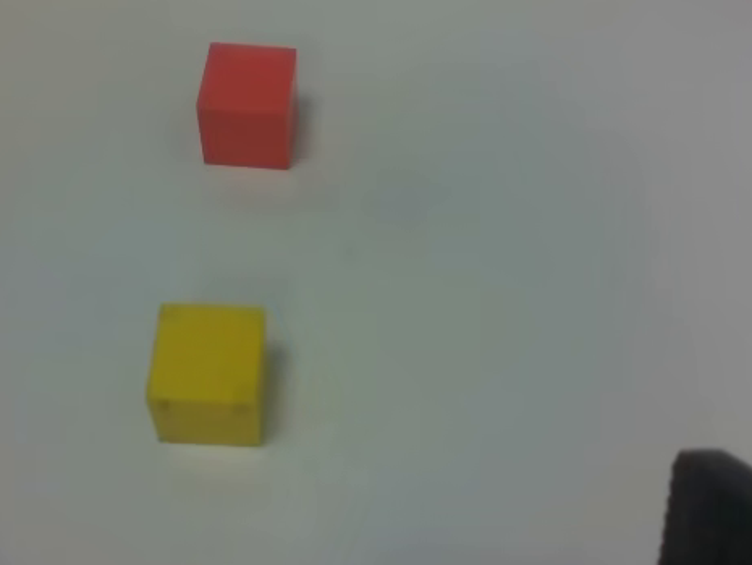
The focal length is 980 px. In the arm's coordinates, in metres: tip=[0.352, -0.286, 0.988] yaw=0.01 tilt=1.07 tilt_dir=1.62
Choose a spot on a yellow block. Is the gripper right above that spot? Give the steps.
Yellow block: pixel (209, 374)
Spot straight below the gripper: below the image
Offset right in the image ≈ -0.035 m
Offset up in the image ≈ 0.142 m
Image right, in the arm's axes = (cos(yaw), sin(yaw)) = (cos(0.01), sin(0.01)) = (1.000, 0.010)
Image up, in the arm's axes = (-sin(yaw), cos(yaw)) = (-0.010, 1.000)
Move = offset right × image right + offset up × image up = -0.035 × (1.000, 0.010) + 0.142 × (-0.010, 1.000) = (-0.036, 0.142) m
Target = tip + move = (0.352, -0.286) + (-0.036, 0.142) = (0.316, -0.144) m
Distance to move = √((-0.036)² + 0.142²) = 0.146 m
Lined up (within 0.02 m)? 0.146 ≥ 0.02, so no
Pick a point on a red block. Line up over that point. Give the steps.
Red block: pixel (249, 106)
Spot straight below the gripper: below the image
Offset right in the image ≈ -0.018 m
Offset up in the image ≈ 0.275 m
Image right, in the arm's axes = (cos(yaw), sin(yaw)) = (cos(0.01), sin(0.01)) = (1.000, 0.010)
Image up, in the arm's axes = (-sin(yaw), cos(yaw)) = (-0.010, 1.000)
Move = offset right × image right + offset up × image up = -0.018 × (1.000, 0.010) + 0.275 × (-0.010, 1.000) = (-0.021, 0.275) m
Target = tip + move = (0.352, -0.286) + (-0.021, 0.275) = (0.331, -0.011) m
Distance to move = √((-0.021)² + 0.275²) = 0.276 m
Lined up already (within 0.02 m)? 0.276 ≥ 0.02, so no
